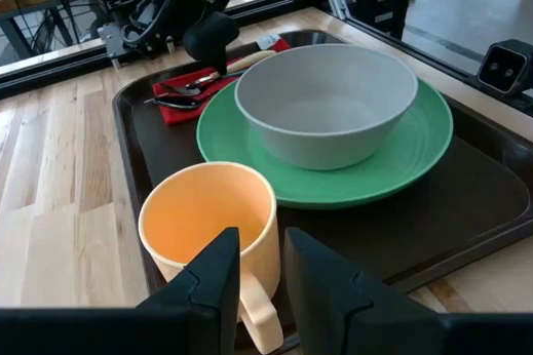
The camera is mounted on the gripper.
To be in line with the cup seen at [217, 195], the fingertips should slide 1.0 inches to the left.
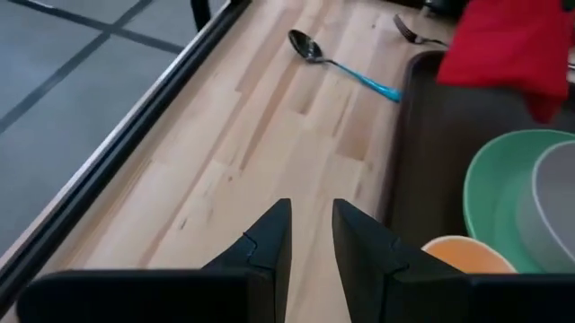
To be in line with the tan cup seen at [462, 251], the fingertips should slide 5.1 inches to the right.
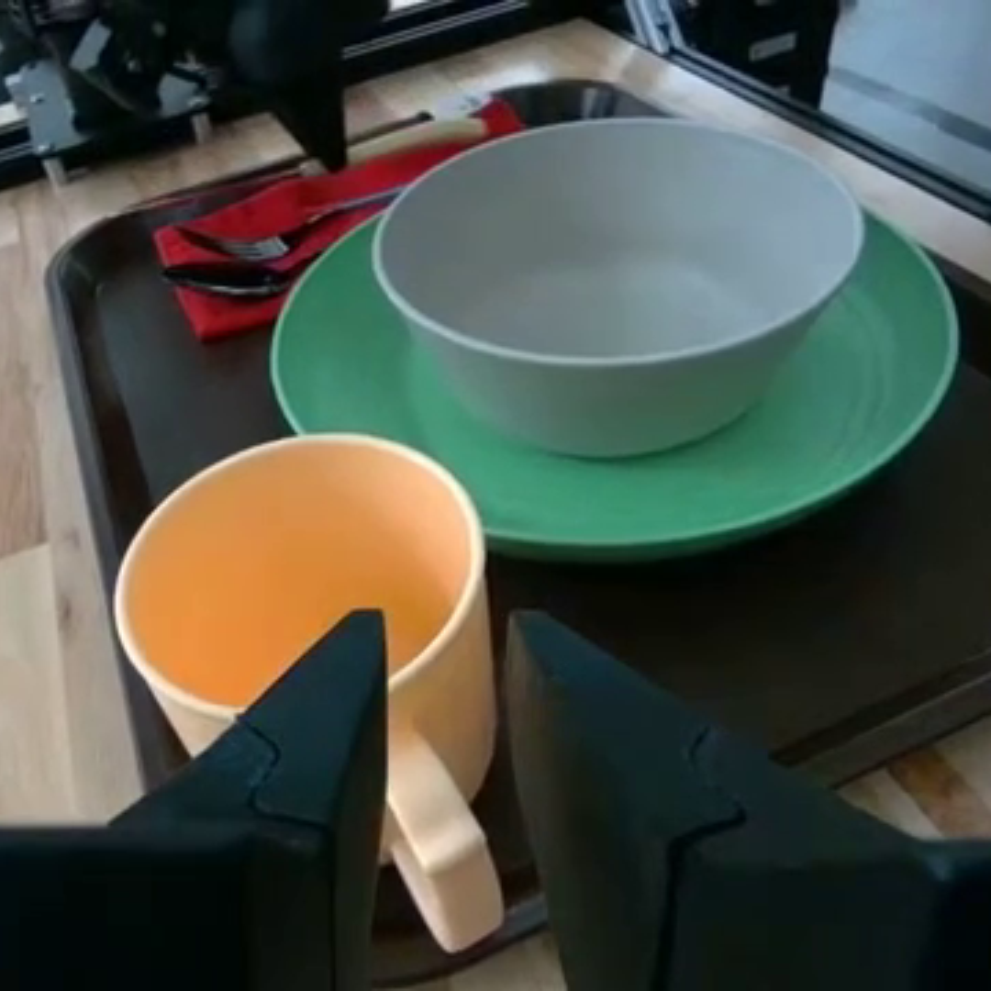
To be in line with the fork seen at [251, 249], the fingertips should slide 3.2 inches to the left.
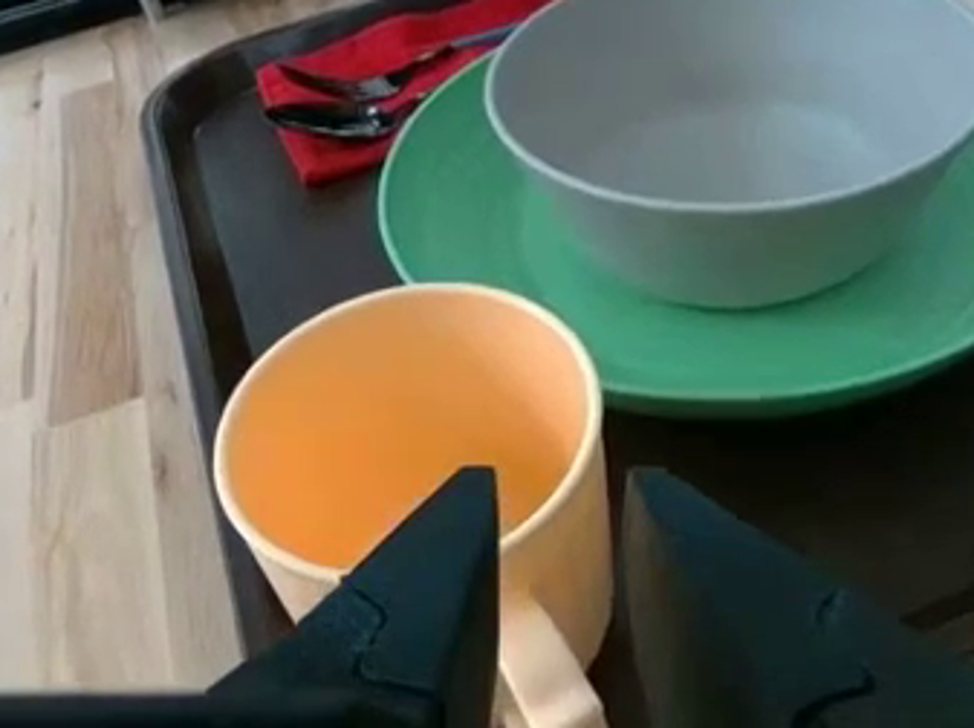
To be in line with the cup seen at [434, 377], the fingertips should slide 1.0 inches to the left.
